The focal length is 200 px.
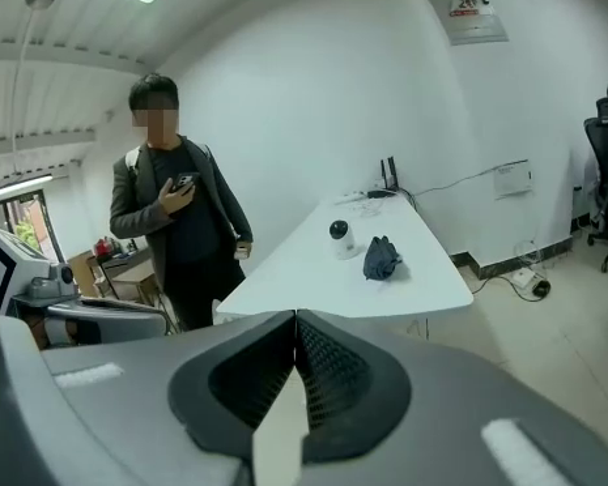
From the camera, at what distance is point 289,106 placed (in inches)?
48.75

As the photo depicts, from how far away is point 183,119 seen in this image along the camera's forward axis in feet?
4.850

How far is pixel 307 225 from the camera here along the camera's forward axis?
1055 millimetres

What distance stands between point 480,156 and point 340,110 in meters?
0.952

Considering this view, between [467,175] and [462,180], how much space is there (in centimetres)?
5.3

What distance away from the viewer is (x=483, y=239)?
1.083 meters

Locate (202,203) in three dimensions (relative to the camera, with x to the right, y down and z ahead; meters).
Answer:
(-0.407, -0.151, 0.720)

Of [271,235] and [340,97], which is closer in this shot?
[340,97]

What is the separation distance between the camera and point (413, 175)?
3.960 feet

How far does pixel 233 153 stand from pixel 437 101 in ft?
5.239

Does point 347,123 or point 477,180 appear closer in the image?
point 477,180

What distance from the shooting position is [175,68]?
1.282 meters

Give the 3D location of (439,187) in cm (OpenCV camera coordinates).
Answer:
(92.8, -35.3, 115.4)

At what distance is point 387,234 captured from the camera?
2.106 ft

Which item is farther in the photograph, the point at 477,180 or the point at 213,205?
the point at 477,180

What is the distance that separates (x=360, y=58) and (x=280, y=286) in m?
1.495

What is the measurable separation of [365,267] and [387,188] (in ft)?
2.556

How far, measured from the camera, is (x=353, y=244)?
574 millimetres

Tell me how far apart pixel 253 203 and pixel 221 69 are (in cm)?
121.5

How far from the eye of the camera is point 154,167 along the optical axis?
582 mm

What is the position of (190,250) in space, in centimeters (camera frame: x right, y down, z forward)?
(-44.1, 3.7, 70.9)
